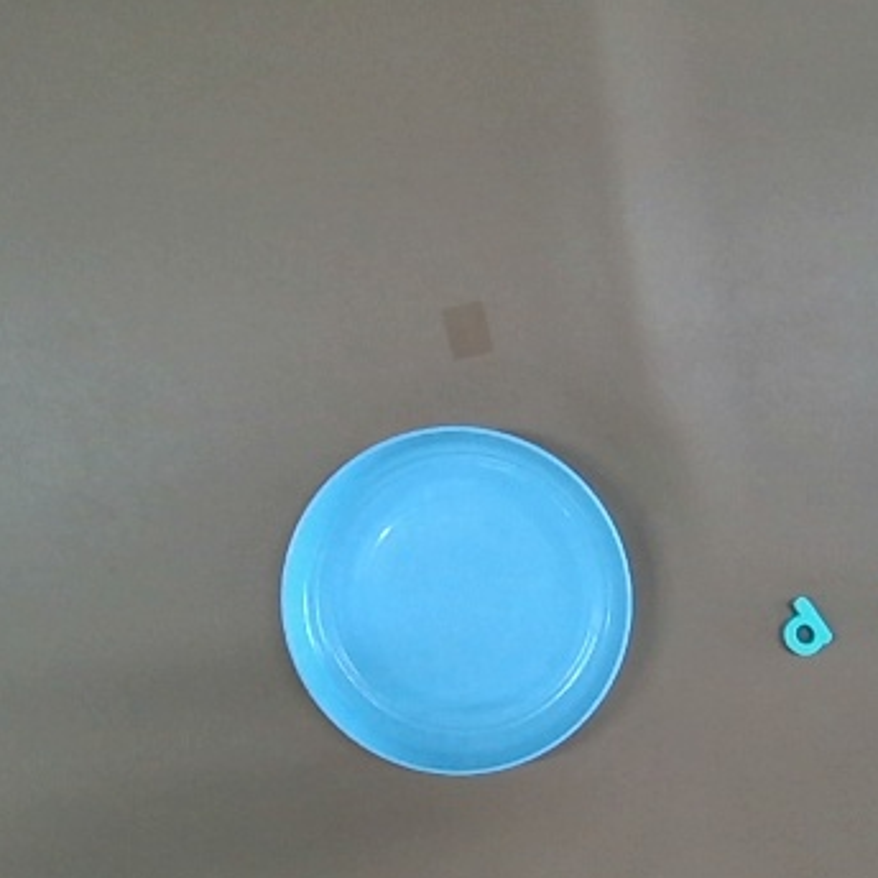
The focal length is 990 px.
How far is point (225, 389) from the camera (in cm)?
57.0
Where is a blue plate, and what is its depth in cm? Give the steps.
Location: (458, 601)
Edge pixels: (282, 601), (631, 601)
Apparent size = 631 - 282 = 349 px
Actual size: about 19.7 cm
Distance = focal length * actual size / apparent size = 990 * 19.7 / 349 = 55.9 cm
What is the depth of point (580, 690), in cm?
57.0
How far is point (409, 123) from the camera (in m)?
0.556
